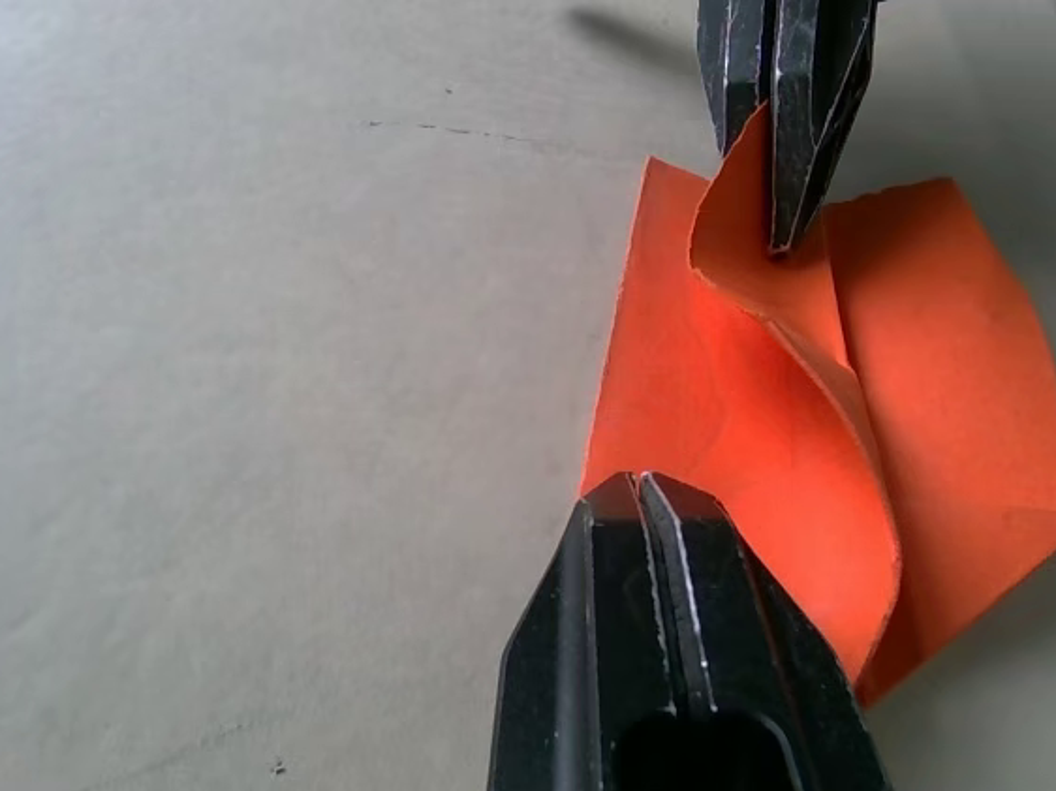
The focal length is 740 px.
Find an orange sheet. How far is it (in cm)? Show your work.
Position in the image: (857, 389)
Edge pixels: (631, 235), (1053, 550)
Apparent size = √((1053 − 631)² + (550 − 235)²) = 527 px
True size ≈ 8.7 cm
Depth = focal length × true size ÷ apparent size = 740 × 8.7 ÷ 527 = 12.2 cm
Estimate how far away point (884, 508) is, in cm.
10.7
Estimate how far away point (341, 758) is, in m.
0.086
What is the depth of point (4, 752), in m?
0.082
